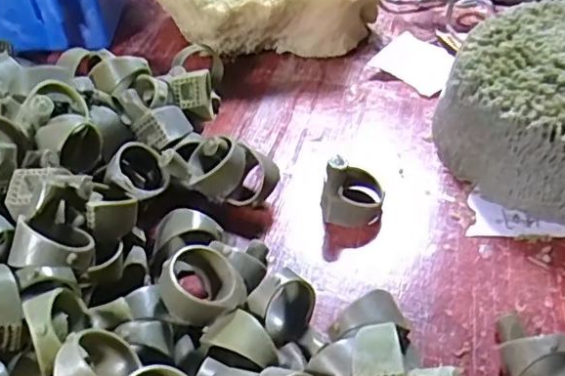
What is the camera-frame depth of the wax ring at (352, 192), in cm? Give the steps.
Edges: (339, 156), (339, 228)
Actual span parallel to the image plane ≈ 2.9 cm
Apparent span = 228 - 156 = 72 px
Focal length ≈ 590 px
Depth = focal length · actual span / apparent span = 590 · 2.9 / 72 = 23.8 cm
